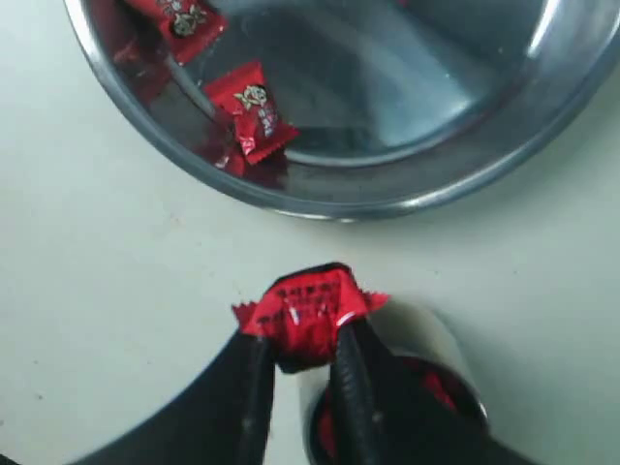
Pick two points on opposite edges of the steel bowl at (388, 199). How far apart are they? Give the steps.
Actual size ≈ 18.6 cm
Edges: (119, 110), (581, 110)
Size in the image = 581 - 119 = 462 px
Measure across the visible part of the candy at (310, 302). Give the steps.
Actual size ≈ 2.3 cm
Edges: (271, 345), (346, 265)
Size in the image = sqrt((346 - 271)^2 + (345 - 265)^2) = 110 px
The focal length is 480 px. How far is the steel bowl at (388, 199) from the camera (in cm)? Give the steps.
Distance from the camera = focal length * actual size / size in the image = 480 * 18.6 / 462 = 19.3 cm
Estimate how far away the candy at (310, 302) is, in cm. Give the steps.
Distance from the camera = focal length * actual size / size in the image = 480 * 2.3 / 110 = 10.0 cm
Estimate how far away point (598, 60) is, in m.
0.18
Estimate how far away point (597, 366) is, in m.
0.23
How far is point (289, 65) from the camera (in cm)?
22.8
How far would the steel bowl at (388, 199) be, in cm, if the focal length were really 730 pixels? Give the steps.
Distance from the camera = focal length * actual size / size in the image = 730 * 18.6 / 462 = 29.4 cm
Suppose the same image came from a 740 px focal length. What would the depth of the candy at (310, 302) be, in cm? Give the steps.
Distance from the camera = focal length * actual size / size in the image = 740 * 2.3 / 110 = 15.5 cm
